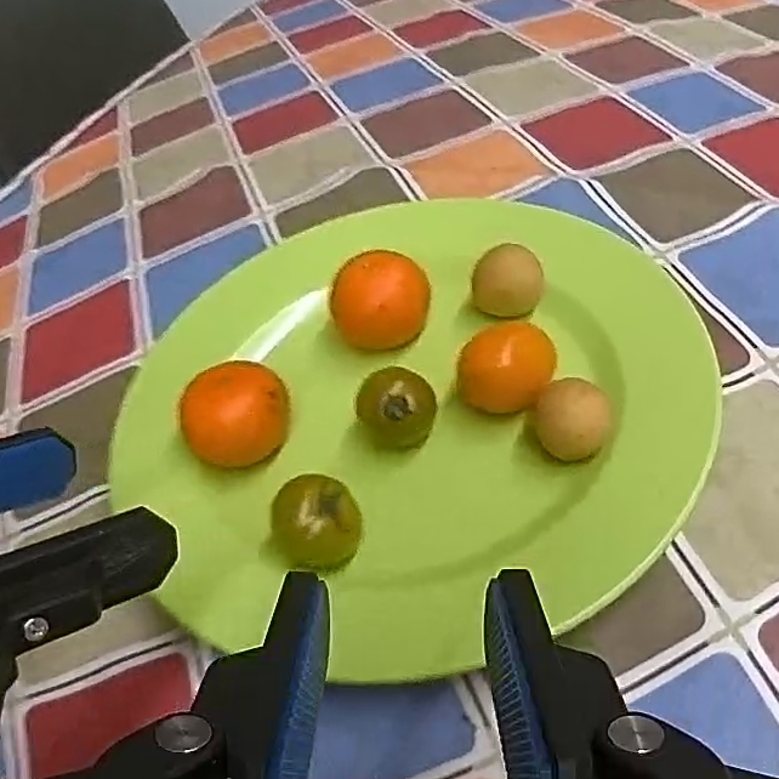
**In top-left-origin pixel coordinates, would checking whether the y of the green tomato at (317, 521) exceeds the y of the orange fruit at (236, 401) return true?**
Yes.

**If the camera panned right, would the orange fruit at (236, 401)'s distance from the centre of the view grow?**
Yes.

